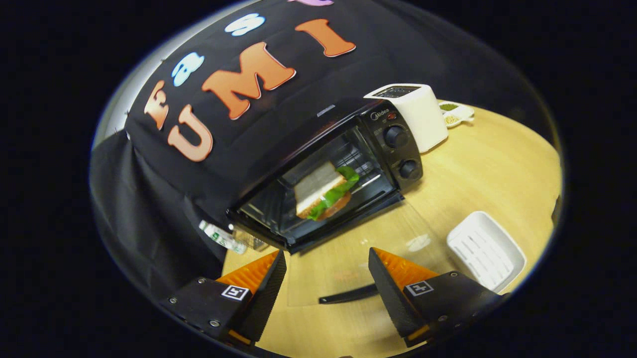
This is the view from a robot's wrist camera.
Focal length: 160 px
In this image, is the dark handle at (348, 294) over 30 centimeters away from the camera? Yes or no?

no

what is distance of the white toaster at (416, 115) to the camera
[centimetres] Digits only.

25.1

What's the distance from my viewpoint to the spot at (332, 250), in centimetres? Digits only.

27.1

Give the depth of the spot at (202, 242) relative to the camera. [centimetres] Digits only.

65.3

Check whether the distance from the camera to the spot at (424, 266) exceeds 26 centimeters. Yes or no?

no

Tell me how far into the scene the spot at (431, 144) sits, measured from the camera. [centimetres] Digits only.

28.8

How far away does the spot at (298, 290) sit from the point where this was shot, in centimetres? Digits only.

23.4

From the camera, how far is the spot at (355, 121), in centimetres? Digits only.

17.9

